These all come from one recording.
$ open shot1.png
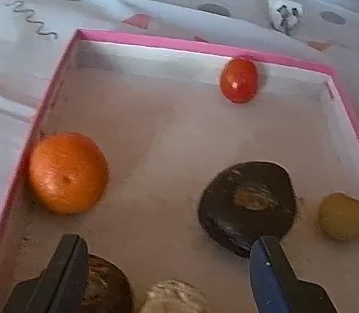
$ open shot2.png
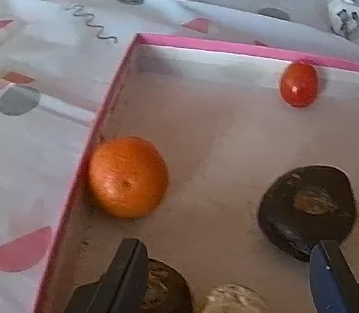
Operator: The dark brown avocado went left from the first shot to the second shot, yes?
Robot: no
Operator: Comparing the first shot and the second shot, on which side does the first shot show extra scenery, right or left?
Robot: right
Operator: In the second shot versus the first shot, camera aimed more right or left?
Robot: left
